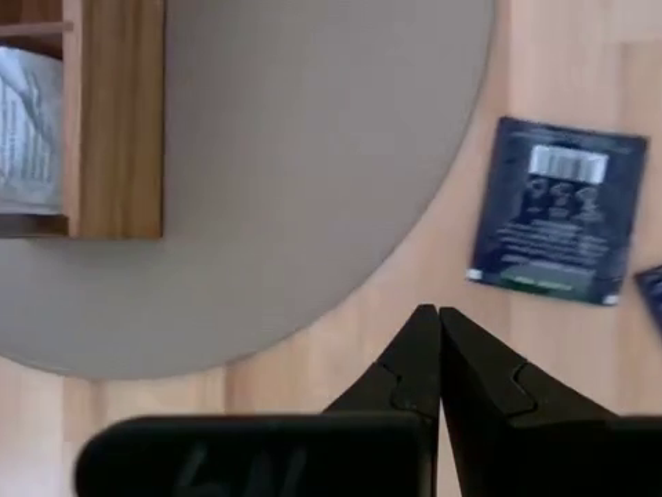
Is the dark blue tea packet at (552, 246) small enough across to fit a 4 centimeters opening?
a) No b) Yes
a)

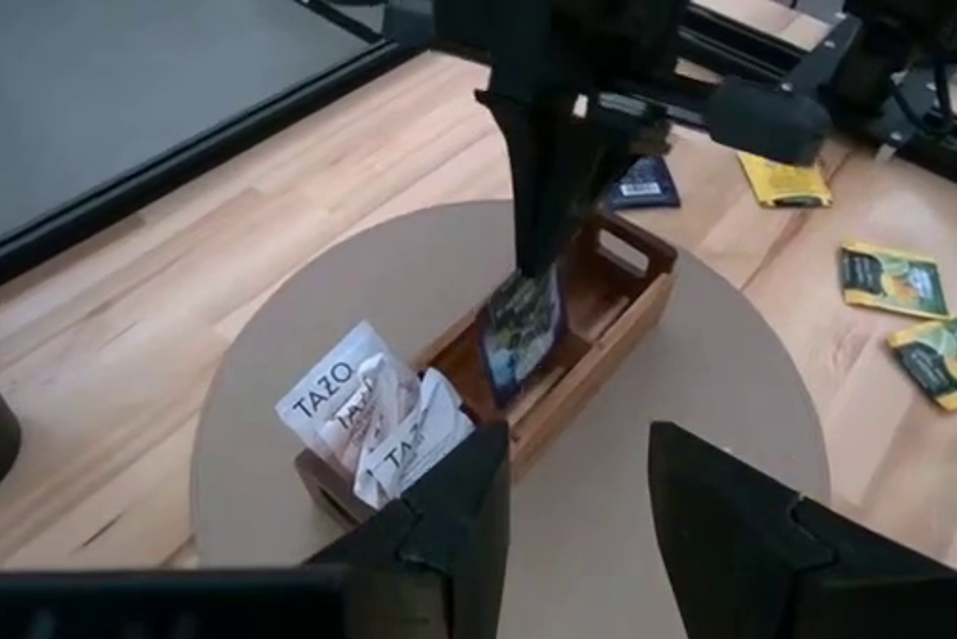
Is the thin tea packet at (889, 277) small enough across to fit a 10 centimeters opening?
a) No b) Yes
b)

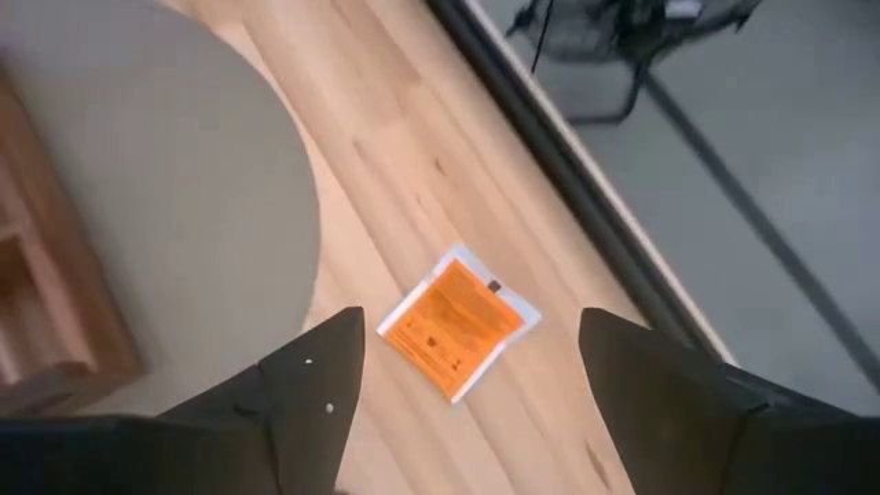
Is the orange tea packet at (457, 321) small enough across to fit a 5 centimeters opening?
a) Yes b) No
b)

